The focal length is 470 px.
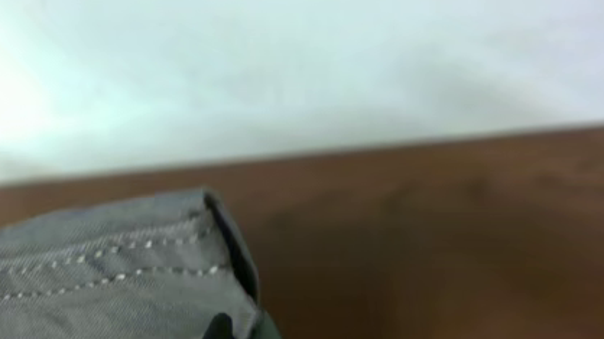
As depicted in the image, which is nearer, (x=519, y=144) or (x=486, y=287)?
(x=486, y=287)

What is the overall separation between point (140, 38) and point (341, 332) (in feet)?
1.28

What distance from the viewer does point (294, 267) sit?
0.55 metres

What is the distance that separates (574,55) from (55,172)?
729mm

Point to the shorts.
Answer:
(2, 325)

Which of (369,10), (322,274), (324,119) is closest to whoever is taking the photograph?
(369,10)

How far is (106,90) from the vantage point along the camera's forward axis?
1.915 feet

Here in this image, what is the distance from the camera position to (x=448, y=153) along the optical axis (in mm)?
606

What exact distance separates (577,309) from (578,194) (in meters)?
0.13

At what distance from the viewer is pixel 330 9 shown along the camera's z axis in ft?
1.57

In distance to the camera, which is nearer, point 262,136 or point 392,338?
point 392,338

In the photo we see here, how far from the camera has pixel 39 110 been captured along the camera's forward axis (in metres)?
0.62

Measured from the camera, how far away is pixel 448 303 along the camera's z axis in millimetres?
490

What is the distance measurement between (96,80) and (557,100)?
54.4 cm

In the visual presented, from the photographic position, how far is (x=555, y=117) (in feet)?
1.90

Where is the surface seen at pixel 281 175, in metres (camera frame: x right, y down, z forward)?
(-0.030, 0.008, 0.641)

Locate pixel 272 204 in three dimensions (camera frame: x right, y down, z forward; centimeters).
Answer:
(-4.0, 4.5, 61.4)

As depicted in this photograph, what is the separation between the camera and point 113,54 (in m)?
0.54
